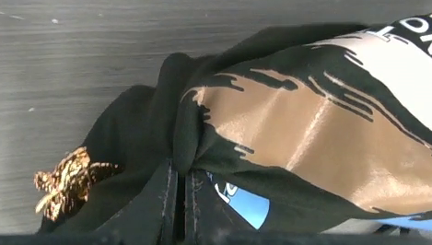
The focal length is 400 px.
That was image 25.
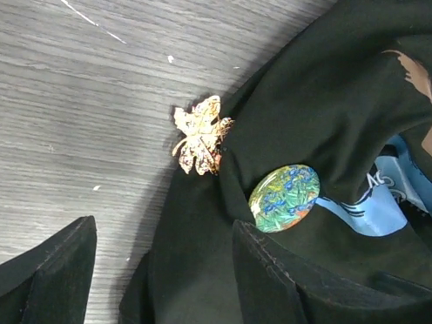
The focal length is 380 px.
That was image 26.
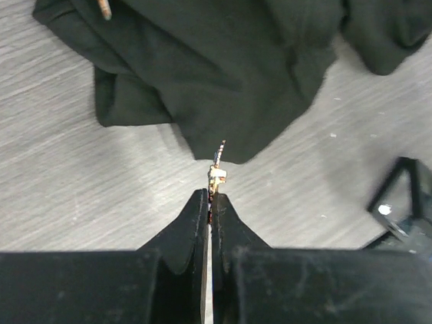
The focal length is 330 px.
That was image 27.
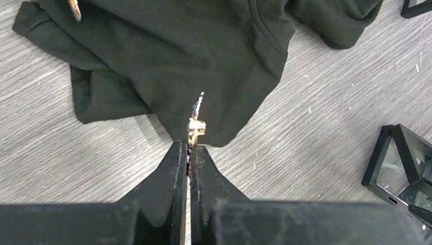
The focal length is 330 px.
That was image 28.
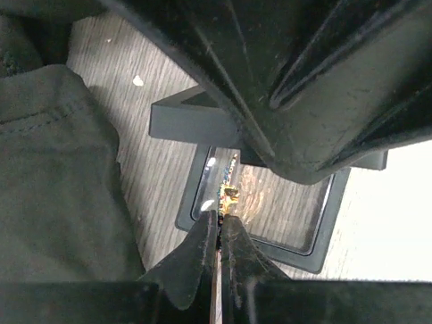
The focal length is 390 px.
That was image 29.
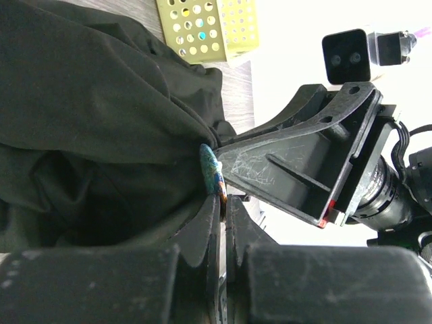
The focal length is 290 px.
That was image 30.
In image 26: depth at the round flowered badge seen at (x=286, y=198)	20.4 centimeters
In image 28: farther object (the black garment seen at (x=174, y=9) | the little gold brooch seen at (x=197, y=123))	the black garment
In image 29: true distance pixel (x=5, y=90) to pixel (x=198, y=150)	8.6 centimeters
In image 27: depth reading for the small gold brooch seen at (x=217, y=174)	15.6 centimeters
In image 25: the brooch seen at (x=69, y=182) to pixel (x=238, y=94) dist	7.6 centimeters
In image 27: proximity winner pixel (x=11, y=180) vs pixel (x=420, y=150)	pixel (x=11, y=180)
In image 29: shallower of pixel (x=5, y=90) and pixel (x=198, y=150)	pixel (x=5, y=90)
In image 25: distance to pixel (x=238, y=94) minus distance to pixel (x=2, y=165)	-15.9 centimeters
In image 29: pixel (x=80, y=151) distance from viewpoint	16.3 centimeters
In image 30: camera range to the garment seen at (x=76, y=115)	15.8 centimeters
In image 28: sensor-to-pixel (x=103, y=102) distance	22.8 centimeters
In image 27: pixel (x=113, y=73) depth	21.7 centimeters
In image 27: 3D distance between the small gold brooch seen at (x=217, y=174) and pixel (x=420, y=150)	29.8 centimeters
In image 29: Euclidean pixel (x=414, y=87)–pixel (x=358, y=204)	11.6 centimeters
